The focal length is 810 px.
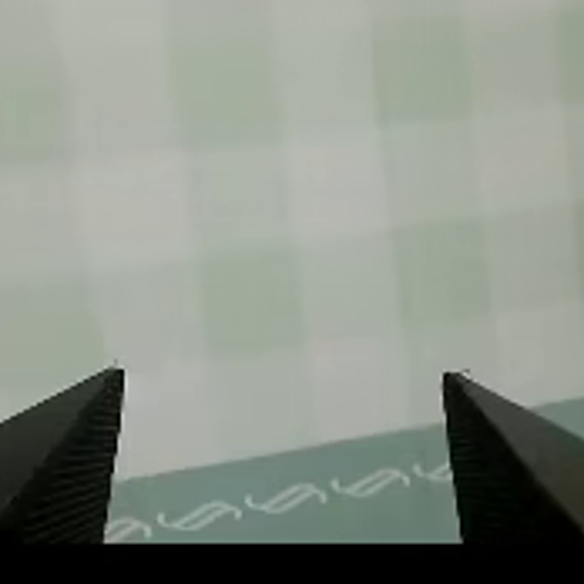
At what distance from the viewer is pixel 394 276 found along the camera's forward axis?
32.2cm

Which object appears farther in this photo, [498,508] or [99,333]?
[99,333]

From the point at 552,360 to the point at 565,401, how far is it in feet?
0.060

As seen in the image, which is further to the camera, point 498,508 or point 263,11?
point 263,11

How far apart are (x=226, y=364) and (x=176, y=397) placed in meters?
0.023

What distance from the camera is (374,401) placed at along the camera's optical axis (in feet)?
1.065

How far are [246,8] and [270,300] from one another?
0.366 ft

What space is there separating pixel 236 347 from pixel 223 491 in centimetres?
5.7

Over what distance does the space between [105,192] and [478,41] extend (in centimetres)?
15.8

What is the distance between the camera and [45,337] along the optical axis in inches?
11.86

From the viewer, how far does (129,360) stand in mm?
307

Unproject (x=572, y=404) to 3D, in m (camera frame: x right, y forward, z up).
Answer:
(0.118, 0.339, -0.047)

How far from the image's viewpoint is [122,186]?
30.1 centimetres

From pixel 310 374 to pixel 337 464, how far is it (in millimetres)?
38

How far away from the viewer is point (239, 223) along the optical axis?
310 millimetres

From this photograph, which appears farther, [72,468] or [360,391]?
[360,391]

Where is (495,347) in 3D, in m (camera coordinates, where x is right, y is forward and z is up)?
(0.083, 0.331, -0.023)

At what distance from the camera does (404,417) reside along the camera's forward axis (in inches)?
12.88

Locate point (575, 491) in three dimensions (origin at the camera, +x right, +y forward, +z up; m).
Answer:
(0.029, 0.084, -0.021)

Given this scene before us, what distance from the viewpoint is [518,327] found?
0.333 m

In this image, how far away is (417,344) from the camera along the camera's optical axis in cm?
32.6
